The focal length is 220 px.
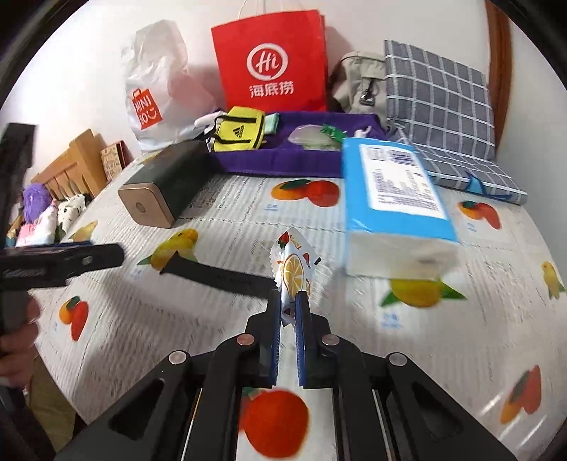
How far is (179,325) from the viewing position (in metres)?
0.157

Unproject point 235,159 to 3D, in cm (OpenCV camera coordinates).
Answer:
(-7.4, -11.6, 28.6)

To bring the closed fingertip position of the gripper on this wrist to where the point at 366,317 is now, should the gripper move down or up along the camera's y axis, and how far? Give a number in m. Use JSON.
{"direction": "down", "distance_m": 0.021}

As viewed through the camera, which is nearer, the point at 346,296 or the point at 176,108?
the point at 346,296

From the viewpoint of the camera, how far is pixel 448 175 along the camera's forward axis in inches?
9.24

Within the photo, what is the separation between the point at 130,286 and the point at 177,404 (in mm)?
198

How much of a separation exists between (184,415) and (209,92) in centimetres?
62.9

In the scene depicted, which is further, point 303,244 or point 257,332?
point 303,244

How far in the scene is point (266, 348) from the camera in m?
0.071

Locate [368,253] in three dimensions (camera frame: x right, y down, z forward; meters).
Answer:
(0.058, 0.009, 0.151)

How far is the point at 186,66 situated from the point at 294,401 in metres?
0.614

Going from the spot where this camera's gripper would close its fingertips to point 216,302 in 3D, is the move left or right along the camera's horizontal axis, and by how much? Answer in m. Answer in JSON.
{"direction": "left", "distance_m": 0.061}

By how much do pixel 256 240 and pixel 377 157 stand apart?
149 millimetres

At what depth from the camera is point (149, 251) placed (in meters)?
0.218

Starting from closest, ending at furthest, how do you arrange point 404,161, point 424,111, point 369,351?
point 369,351 → point 404,161 → point 424,111

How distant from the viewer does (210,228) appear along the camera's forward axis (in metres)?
0.235

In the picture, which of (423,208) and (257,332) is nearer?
(257,332)

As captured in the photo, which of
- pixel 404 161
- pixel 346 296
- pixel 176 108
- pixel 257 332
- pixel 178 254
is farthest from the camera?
pixel 176 108

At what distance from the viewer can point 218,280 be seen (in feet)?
0.606

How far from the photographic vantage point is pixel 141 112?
0.358 meters

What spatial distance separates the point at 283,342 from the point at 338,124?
1.333 ft

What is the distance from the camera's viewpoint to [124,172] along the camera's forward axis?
40.8 cm

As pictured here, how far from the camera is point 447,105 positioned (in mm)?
272

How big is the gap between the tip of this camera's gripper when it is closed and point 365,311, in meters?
0.066

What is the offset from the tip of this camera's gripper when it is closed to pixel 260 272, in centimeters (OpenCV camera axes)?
(-2.5, -1.0, 5.9)

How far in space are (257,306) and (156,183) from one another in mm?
175

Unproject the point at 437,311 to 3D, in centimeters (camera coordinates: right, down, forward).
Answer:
(12.3, 5.8, 14.3)
